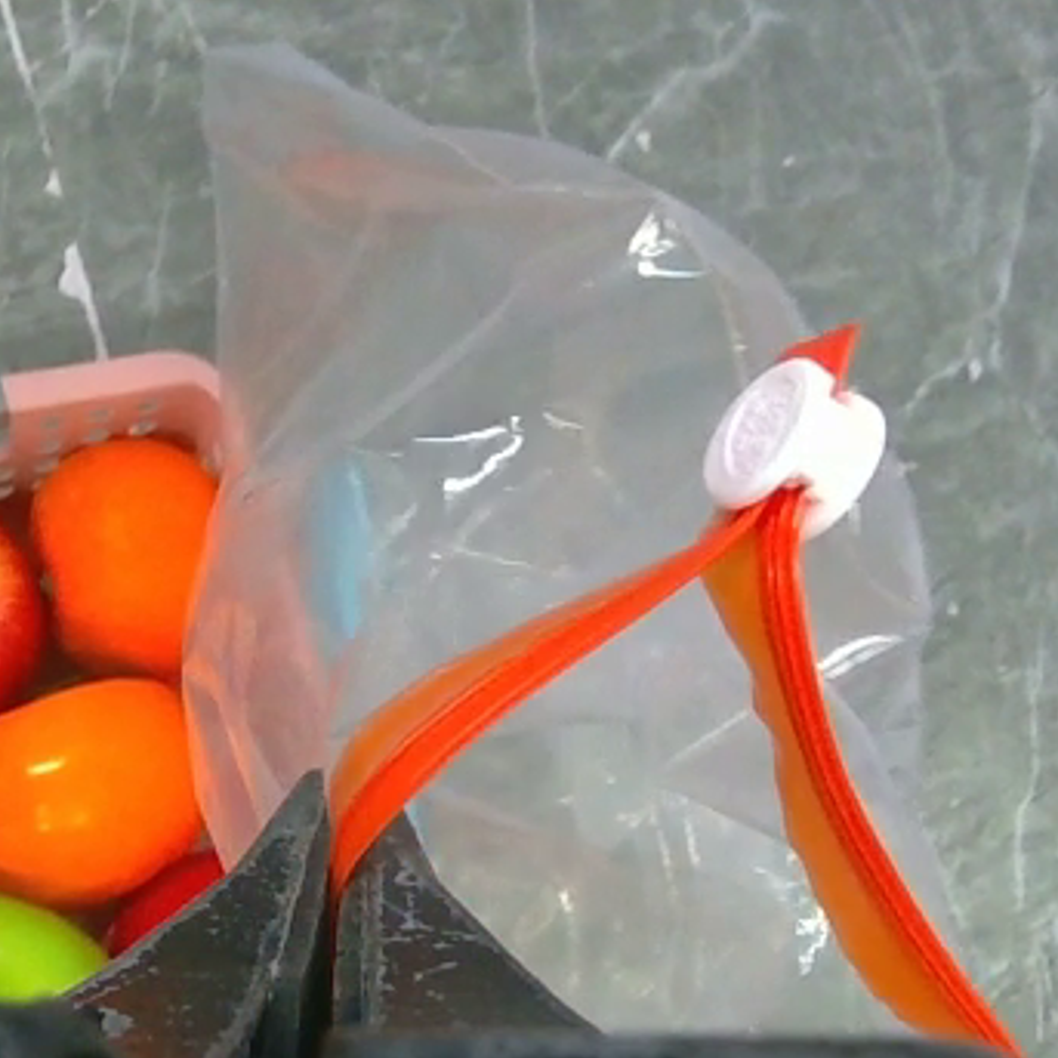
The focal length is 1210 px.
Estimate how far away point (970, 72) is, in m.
0.61
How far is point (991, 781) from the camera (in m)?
0.53
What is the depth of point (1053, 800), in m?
0.54
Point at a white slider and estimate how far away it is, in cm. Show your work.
Position in the image: (791, 433)
Edge pixels: (727, 410), (862, 491)
Size in the image = √((862 − 727)² + (491 − 410)²) = 157 px
Real size ≈ 1.6 cm
Distance from the camera = focal length × real size ÷ size in the image = 1210 × 1.6 ÷ 157 = 12.3 cm
